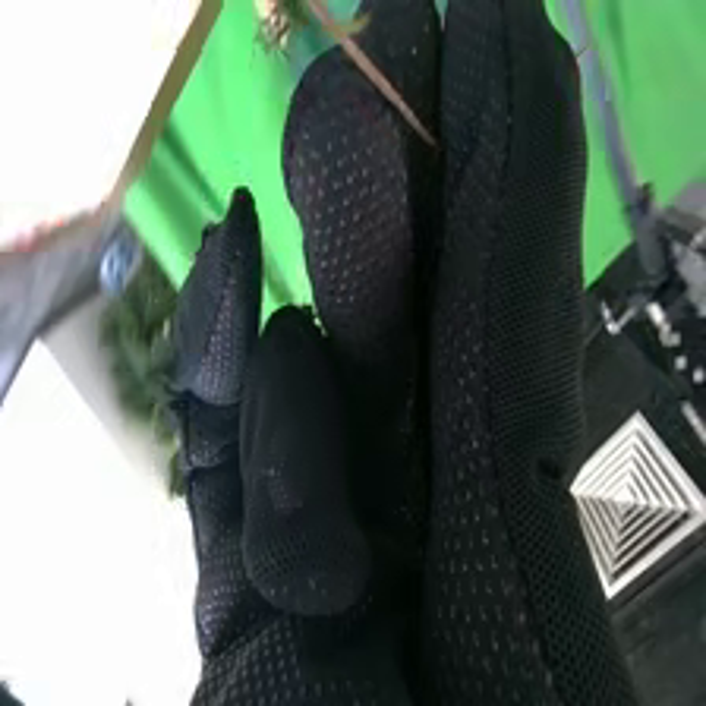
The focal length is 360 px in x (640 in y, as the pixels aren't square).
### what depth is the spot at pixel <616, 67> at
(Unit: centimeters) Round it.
It's roughly 113cm from the lens.

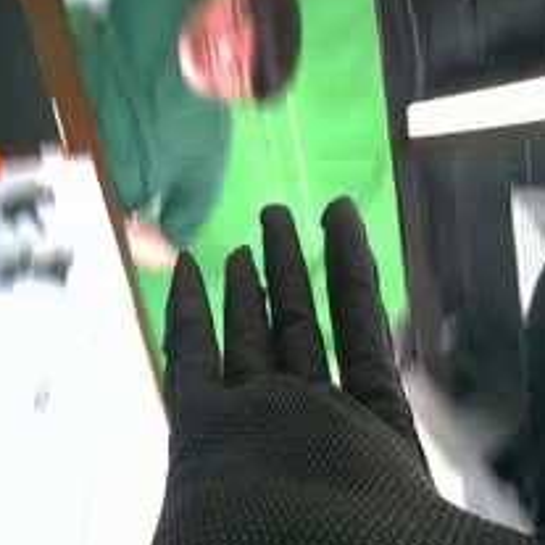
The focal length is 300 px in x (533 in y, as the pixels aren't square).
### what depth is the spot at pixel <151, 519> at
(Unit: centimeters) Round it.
It's roughly 35cm from the lens.

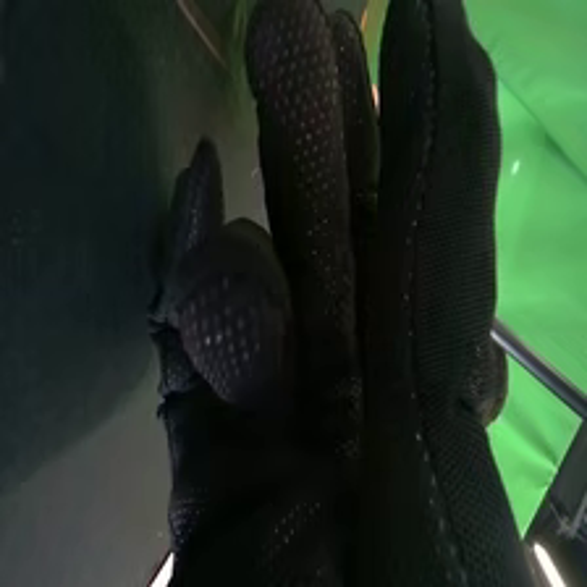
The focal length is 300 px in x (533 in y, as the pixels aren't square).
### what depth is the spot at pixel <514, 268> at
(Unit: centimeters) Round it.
It's roughly 103cm from the lens.

